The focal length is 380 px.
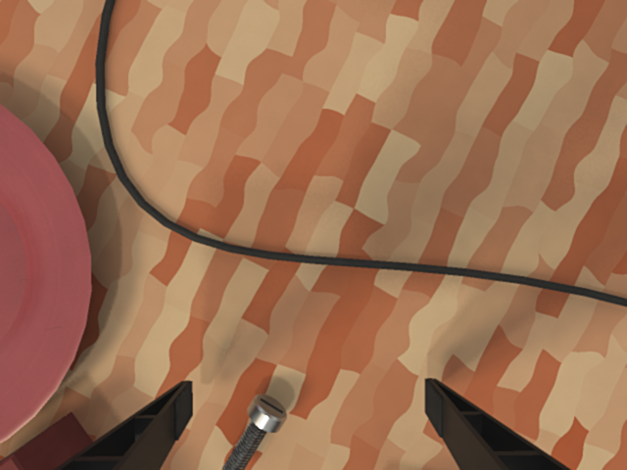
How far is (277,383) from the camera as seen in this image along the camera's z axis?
0.511 ft

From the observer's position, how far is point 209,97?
6.06 inches

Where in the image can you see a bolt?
(263, 422)

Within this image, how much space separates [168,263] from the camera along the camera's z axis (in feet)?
0.509

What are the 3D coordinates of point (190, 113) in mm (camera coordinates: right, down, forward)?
(-50, -50, 154)

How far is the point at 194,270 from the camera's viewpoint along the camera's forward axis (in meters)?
0.155

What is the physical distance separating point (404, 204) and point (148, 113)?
4.36 inches

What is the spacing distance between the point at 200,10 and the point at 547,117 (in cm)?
14.7

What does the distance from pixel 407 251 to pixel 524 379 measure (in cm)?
7.1

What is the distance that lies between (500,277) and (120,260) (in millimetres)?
154

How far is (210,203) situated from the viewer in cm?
15.5

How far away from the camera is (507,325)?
0.154 m

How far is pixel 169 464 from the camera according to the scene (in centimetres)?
15.7

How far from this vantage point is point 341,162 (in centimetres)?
15.4

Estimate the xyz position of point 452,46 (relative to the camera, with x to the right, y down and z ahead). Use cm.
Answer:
(5.6, -7.6, 15.3)
